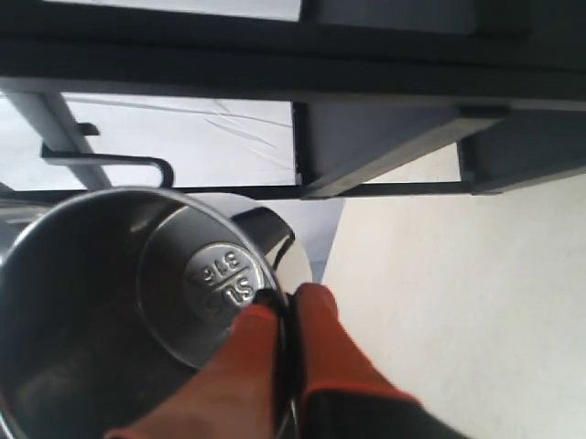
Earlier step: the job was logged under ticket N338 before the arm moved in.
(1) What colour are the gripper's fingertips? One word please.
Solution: Red
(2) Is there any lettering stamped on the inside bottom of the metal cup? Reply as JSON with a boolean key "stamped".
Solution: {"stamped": true}
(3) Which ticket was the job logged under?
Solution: Ticket N338
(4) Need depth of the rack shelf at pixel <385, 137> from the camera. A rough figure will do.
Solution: 216 mm
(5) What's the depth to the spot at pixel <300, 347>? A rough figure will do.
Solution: 91 mm
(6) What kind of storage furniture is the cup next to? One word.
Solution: Rack
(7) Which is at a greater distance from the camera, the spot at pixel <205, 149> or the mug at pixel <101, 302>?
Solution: the spot at pixel <205, 149>
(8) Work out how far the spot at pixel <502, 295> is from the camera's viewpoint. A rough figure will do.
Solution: 392 mm
